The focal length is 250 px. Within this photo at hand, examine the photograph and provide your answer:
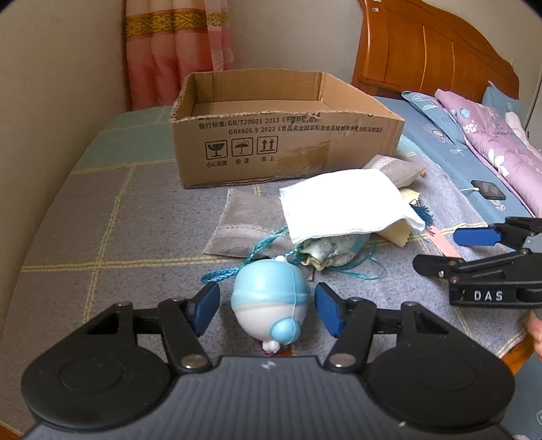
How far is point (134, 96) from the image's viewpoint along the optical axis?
578 mm

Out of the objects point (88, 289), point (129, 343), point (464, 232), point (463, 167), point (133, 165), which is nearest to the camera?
point (129, 343)

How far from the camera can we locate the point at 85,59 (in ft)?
0.970

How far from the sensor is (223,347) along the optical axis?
147 mm

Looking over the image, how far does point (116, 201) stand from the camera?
9.20 inches

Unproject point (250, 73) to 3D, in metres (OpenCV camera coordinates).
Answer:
(-0.032, -0.273, 0.389)

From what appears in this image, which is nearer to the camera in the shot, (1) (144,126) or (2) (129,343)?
(2) (129,343)

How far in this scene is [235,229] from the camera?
0.655 ft

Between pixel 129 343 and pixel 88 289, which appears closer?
pixel 129 343

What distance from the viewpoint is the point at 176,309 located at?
3.52 inches

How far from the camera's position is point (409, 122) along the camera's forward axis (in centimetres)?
81.7

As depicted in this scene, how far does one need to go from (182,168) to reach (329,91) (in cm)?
33.0

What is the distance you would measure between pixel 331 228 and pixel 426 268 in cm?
10.0

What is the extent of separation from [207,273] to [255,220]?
0.057 meters

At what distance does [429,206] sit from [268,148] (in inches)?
8.05

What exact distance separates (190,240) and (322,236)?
111 mm

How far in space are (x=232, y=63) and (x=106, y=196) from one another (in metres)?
0.763

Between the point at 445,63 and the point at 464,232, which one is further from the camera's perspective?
the point at 445,63

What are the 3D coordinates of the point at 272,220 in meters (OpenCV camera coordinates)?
(0.003, -0.006, 0.204)

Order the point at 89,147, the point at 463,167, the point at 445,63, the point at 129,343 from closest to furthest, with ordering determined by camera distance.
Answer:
the point at 129,343 → the point at 89,147 → the point at 463,167 → the point at 445,63

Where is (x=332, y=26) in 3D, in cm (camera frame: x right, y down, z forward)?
(30.0, -94.1, 87.5)

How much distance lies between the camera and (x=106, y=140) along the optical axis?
329 millimetres

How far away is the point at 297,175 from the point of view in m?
0.269
